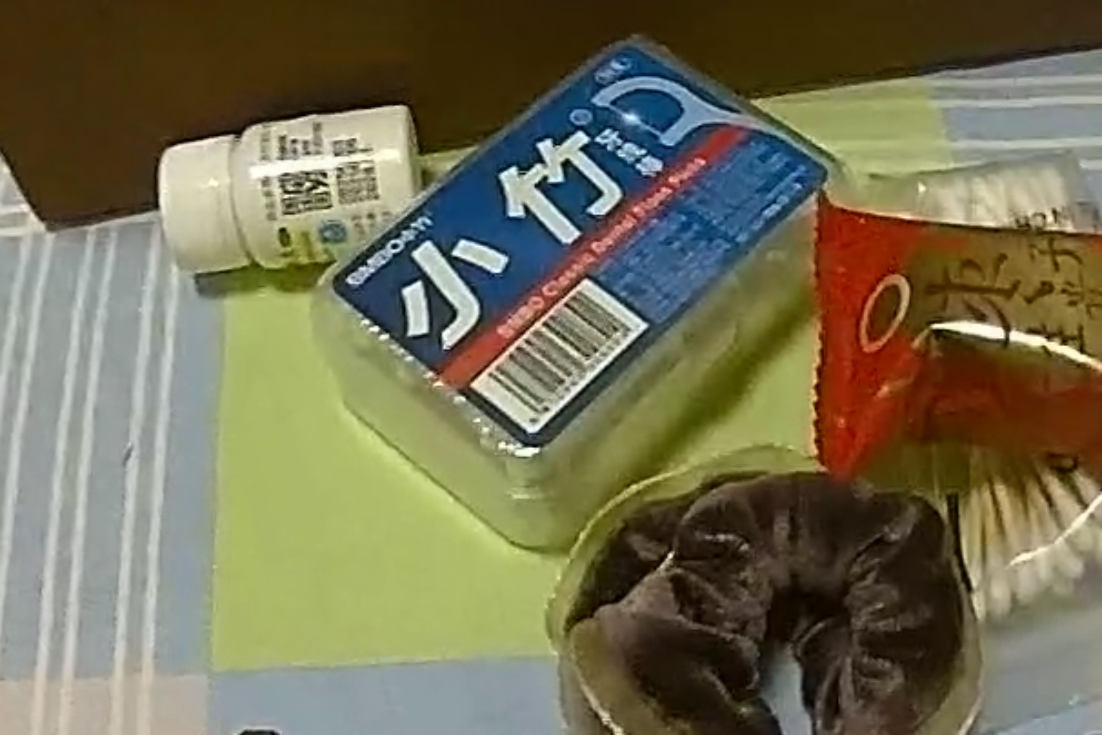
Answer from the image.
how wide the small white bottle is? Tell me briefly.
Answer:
It measures about 3 centimeters.
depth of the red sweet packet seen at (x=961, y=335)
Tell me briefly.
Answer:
19 centimeters from the camera.
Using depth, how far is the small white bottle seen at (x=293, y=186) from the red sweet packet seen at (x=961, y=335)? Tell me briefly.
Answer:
Around 12 centimeters, point to point.
